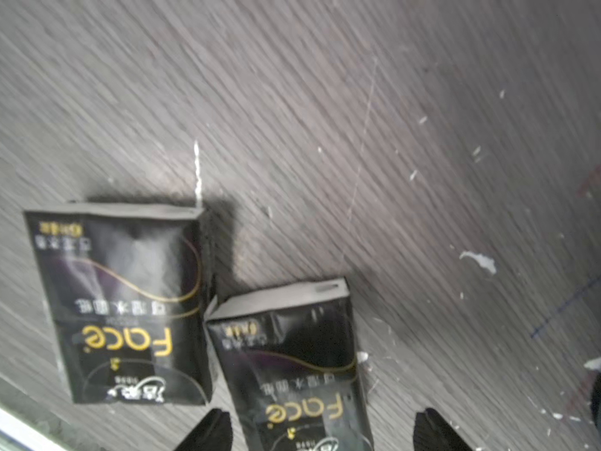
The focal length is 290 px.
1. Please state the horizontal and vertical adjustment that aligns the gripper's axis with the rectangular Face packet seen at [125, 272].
It's 5.9 cm to the left and 4.7 cm up in the gripper's frame.
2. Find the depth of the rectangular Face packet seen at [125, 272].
It's 8.2 cm away.
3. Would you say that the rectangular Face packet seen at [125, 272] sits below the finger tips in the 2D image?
No.
